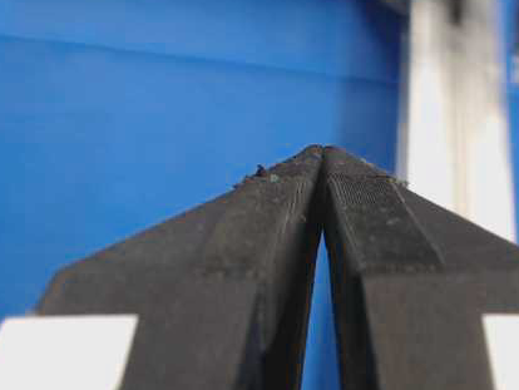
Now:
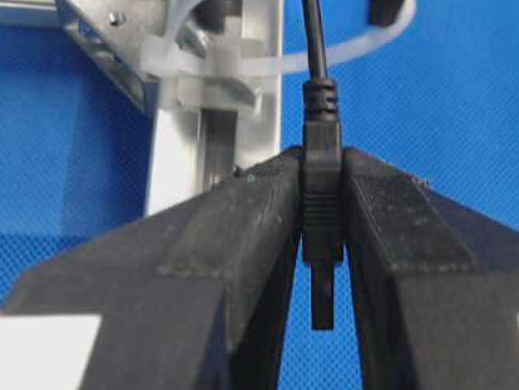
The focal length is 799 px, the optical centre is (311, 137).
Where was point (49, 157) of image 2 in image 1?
[332, 36]
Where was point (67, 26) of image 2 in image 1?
out of view
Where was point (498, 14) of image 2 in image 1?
out of view
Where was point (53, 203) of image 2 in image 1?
[338, 60]
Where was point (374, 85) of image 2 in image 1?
out of view
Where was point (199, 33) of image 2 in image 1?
out of view
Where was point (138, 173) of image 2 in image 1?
[391, 48]
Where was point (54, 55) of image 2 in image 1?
out of view
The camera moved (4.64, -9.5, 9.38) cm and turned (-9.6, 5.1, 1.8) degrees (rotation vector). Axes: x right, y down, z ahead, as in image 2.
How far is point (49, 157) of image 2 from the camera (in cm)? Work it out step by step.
Same point in image 1: (332, 36)
Lens distortion: small
Without the rotation = (332, 36) rotated by (9.6, -5.1, -1.8) degrees = (255, -104)
Parallax in y = -104 - 157 = -261 px
Pixels from centre = -104 - 137 = -241 px
Depth = (focal length * move down - pixels from centre * move ahead) / parallax = (799 * (-9.5) - (-241) * 9.38) / (-261) = (-7590.5 - (-2260.58)) / (-261) = -5329.92 / (-261) = 20.4 cm
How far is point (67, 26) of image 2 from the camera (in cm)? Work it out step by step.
Same point in image 1: out of view, so can't triangulate
Estimated depth ~ 21.6 cm
